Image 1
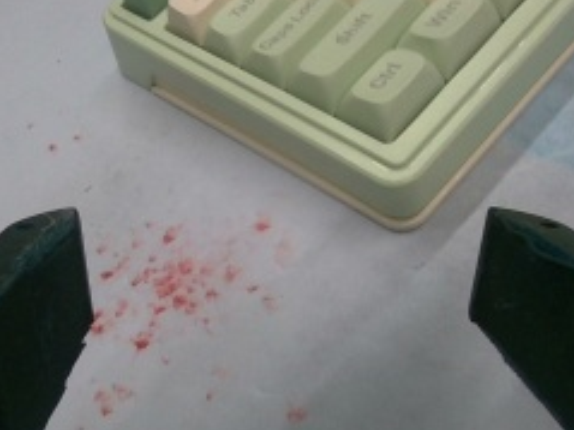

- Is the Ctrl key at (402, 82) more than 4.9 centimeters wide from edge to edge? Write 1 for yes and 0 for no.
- 0
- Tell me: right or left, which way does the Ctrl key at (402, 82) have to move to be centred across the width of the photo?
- left
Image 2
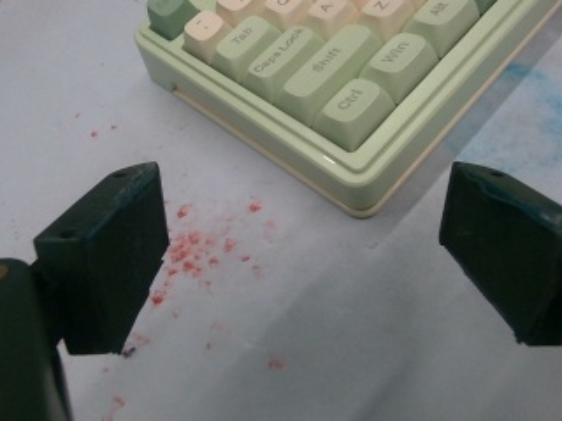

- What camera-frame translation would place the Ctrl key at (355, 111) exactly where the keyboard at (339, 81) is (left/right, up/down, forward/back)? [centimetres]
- left 0.3 centimeters, then up 1.3 centimeters, then forward 1.0 centimeters
